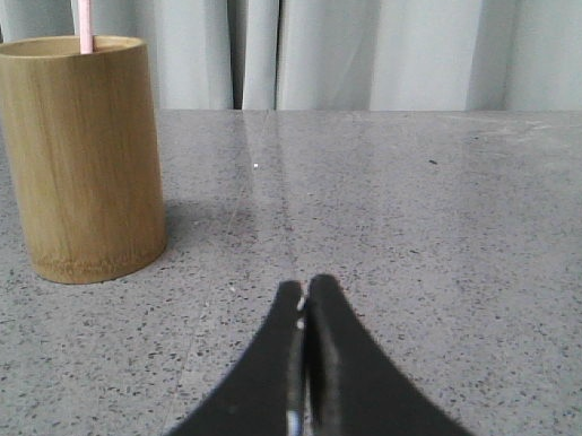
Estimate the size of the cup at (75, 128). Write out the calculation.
True size ≈ 14.8 cm
Edges: (65, 37), (93, 281)
Size in pixels = √((93 − 65)² + (281 − 37)²) = 246 px
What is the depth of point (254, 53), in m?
0.670
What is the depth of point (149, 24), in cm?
68.3
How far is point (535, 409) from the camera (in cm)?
22.9
